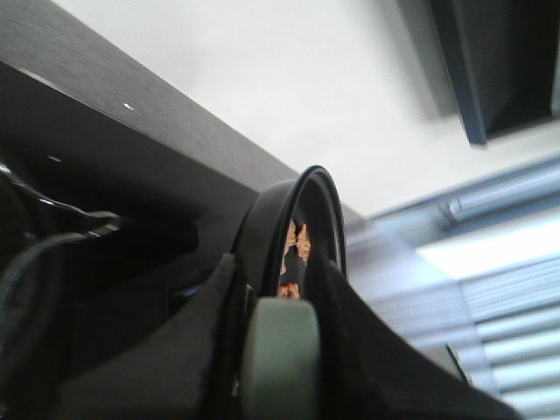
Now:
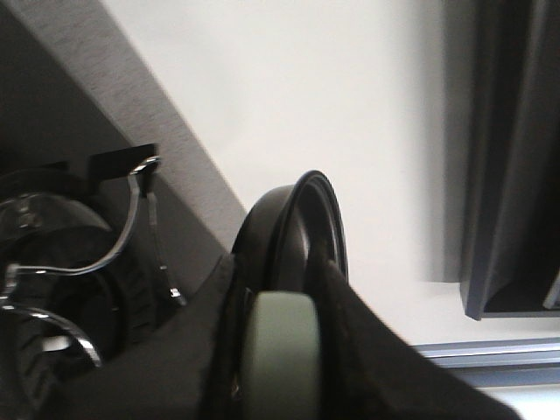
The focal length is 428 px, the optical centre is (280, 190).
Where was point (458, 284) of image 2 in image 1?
[455, 115]
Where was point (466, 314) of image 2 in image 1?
[470, 141]
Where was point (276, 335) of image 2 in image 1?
moved
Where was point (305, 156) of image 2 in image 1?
[221, 13]
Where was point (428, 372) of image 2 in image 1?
on the gripper
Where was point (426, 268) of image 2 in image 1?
[416, 107]
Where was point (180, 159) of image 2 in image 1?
[71, 56]
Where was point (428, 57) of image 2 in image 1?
out of view
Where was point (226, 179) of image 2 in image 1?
[154, 70]
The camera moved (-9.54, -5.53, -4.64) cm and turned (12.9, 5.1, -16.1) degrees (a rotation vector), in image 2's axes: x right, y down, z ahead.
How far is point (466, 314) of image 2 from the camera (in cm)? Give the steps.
Match in image 1: (470, 141)
Lens distortion: small
Corrected for the turn = (470, 141) rotated by (-12.9, -5.1, 16.1) degrees = (421, 285)
Shift in x = 421 - 466 = -45 px
Pixels from centre = 421 - 280 = 141 px
Depth = (focal length * move right - pixels from centre * move ahead) / shift = (428 * (-9.54) - 141 * (-4.64)) / (-45) = (-4083.12 - (-654.24)) / (-45) = -3428.88 / (-45) = 76.2 cm
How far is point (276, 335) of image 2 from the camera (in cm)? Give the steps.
Match in image 1: it moved, so can't triangulate
Estimated depth ≈ 8.9 cm
